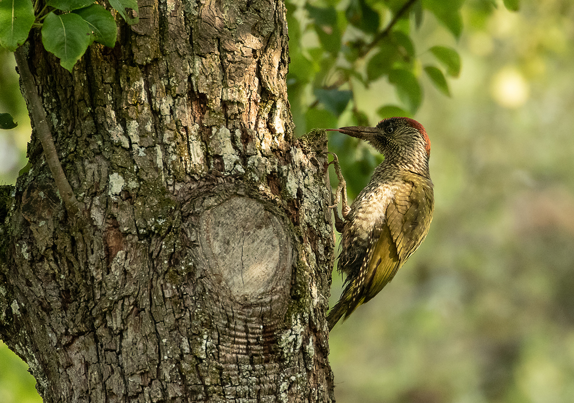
* **the woodpecker @ (384, 211) distance from lens:** 94.5 centimeters
* **the woodpecker @ (384, 211) breadth:** 10.2 centimeters
